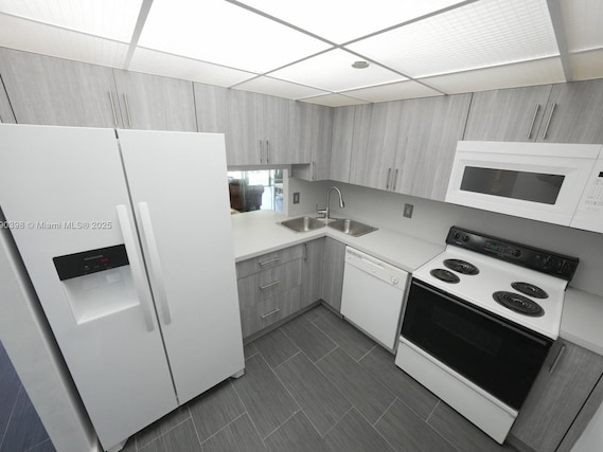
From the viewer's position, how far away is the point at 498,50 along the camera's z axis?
2.93 feet

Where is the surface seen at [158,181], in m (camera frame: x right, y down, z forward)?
(-0.69, -0.22, 1.20)

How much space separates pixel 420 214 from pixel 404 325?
1.03 metres

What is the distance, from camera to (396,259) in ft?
5.86

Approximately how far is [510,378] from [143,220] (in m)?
2.13

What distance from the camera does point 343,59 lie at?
1.10 metres

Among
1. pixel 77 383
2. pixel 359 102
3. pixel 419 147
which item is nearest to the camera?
pixel 77 383

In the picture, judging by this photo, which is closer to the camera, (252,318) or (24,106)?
(24,106)

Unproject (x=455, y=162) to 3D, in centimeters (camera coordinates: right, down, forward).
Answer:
(106, -43, 155)

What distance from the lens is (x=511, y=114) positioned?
4.32 feet

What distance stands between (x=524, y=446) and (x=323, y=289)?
1741mm

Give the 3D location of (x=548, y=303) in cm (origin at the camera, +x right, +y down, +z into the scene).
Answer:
(149, 46, 132)

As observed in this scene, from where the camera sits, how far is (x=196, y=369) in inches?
62.9

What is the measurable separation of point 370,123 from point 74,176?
204cm

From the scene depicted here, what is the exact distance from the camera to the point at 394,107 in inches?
75.3

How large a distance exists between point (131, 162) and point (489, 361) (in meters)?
2.19

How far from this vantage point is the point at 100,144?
40.8 inches

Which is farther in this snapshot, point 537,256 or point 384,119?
point 384,119

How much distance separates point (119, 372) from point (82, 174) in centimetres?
103

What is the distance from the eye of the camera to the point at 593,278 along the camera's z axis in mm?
1381

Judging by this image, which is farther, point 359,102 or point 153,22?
point 359,102

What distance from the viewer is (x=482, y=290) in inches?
56.4

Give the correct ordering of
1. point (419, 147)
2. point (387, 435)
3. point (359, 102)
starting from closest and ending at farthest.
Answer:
1. point (387, 435)
2. point (419, 147)
3. point (359, 102)
